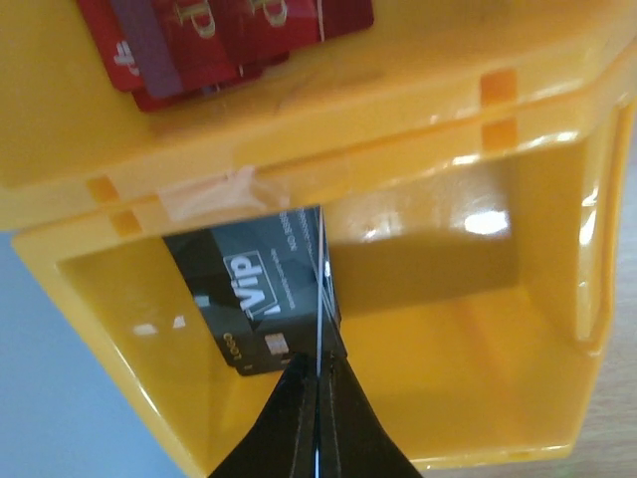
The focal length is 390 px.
- Depth ordering question: point column 621, row 45 in front of point column 71, row 105 relative to the camera? Answer yes or no.
- Yes.
- What is the distance between the camera and point column 590, row 435? Report lengths in inches. Tell me briefly.
- Roughly 9.6 inches.
- From where this photo was taken, how far away is point column 100, row 235? Report lengths in inches. Tell me briefly.
- It's 4.0 inches away.
- How far away does point column 177, row 394 sit from the point where this was shot? Report lengths in inches. Tell me briefly.
- Depth: 5.7 inches.
- In terms of distance from the camera, by what margin does point column 157, row 419 exceed point column 188, row 182? Report lengths in inches. Tell me briefly.
- by 1.7 inches
- Work out how far point column 177, row 394 is from point column 157, row 419. Report lengths in inches. Tell me briefly.
- Roughly 0.4 inches in a straight line.
